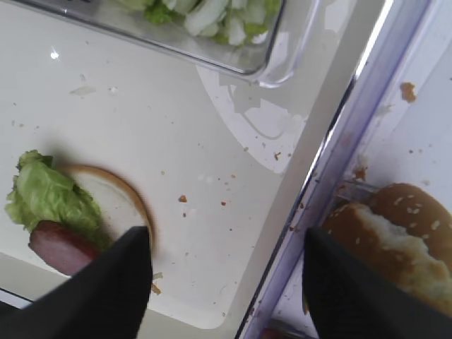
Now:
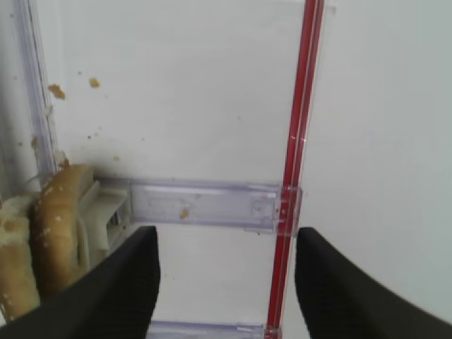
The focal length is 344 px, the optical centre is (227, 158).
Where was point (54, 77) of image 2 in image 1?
[413, 76]
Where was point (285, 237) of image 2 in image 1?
out of view
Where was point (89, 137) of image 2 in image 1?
[411, 151]
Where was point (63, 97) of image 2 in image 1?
[411, 99]
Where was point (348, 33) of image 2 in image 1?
out of view
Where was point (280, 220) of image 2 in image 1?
out of view
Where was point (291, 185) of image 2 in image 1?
out of view
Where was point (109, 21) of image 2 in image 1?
out of view
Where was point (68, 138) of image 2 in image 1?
[384, 144]
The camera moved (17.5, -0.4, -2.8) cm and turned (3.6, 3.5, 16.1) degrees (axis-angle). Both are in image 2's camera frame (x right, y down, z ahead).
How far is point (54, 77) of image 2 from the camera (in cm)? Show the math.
In image 1: (413, 76)
Lens distortion: small
Corrected for the turn = (413, 76) rotated by (-3.6, -3.5, -16.1) degrees = (359, 57)
Shift in x = 359 - 54 = 305 px
Pixels from centre = 359 - 227 = 132 px
Depth = (focal length · move right - pixels from centre · move ahead) / shift = (344 · 17.5 - 132 · (-2.8)) / 305 = (6020 - (-369.6)) / 305 = 6389.6 / 305 = 20.9 cm
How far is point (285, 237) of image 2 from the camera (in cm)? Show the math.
In image 1: out of view, so can't triangulate
Estimated depth ≈ 25.0 cm
